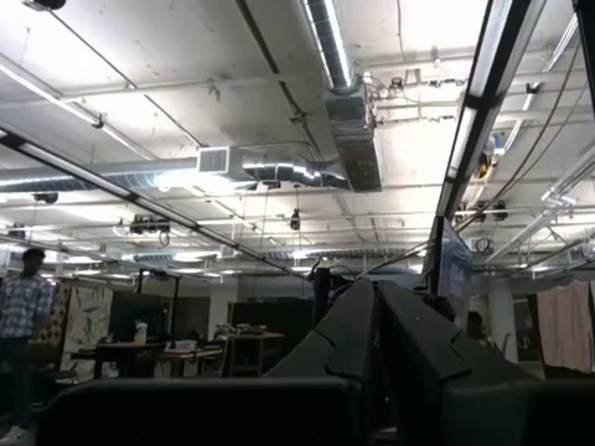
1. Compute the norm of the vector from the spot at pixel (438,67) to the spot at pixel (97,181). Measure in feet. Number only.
10.1
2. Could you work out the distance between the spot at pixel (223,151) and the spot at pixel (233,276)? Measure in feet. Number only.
7.4
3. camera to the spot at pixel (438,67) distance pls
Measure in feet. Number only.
8.7
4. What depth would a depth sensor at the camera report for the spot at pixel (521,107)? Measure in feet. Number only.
9.7
